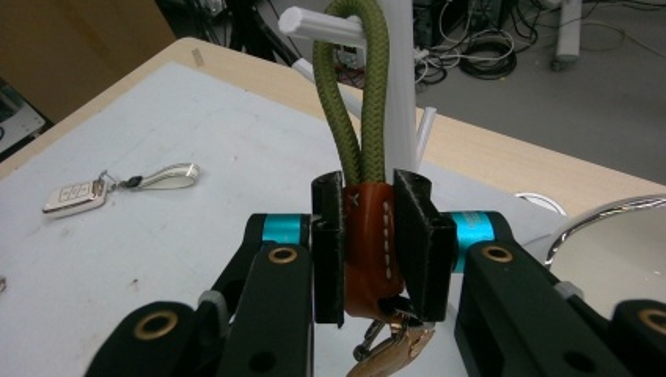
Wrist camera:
From where this photo was taken, how far away is point (644,225), in cm? Leave out the unit.
16.4

Is the camera more than 20 centimetres away from point (363,280)?
no

Which object, point (354,167) or point (289,258), has more distance to the camera?
point (354,167)

Estimate how far point (363,280) lies from point (607,256) in the physical scene. Measure in cm. Leave out the unit.
17.1

Which would the camera see as farther away: point (200,132) or point (607,256)?
point (200,132)

From where this photo was taken, how far away is point (327,142), in cm? Leave out the unit.
36.8

What distance is there between point (327,142) and point (354,167), in cm? Leave out the unit.
26.0

